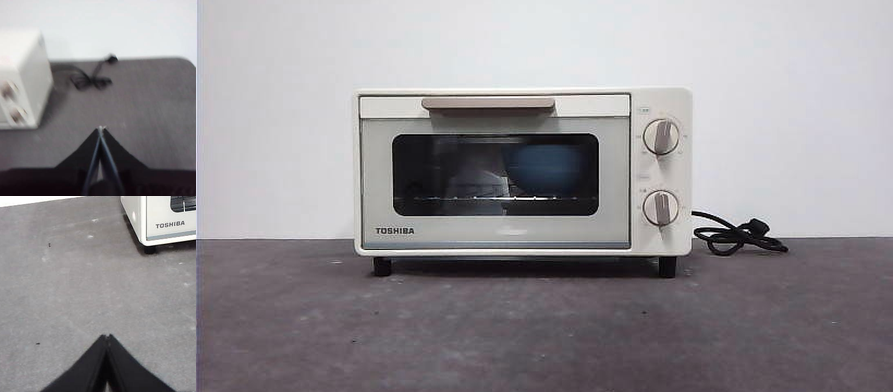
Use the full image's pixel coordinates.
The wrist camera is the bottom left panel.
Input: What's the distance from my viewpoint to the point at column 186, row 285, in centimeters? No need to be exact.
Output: 33 cm
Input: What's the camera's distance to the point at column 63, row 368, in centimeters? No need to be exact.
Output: 25 cm
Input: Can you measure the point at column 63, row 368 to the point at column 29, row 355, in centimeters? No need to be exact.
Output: 4 cm
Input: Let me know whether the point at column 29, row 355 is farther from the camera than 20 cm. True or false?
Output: true
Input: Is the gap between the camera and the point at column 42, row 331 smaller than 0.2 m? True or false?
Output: false
